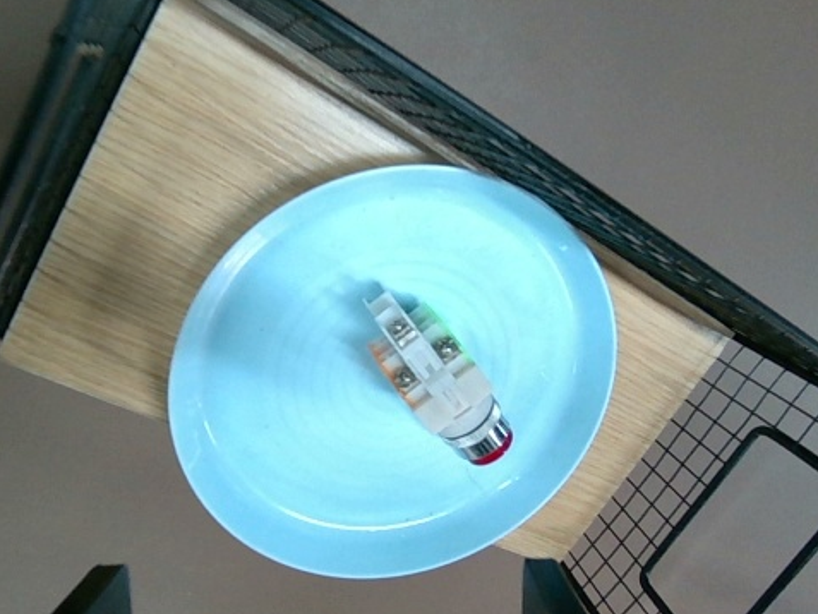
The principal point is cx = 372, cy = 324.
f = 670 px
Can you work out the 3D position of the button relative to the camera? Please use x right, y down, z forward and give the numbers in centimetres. [2.4, 2.1, 24.8]
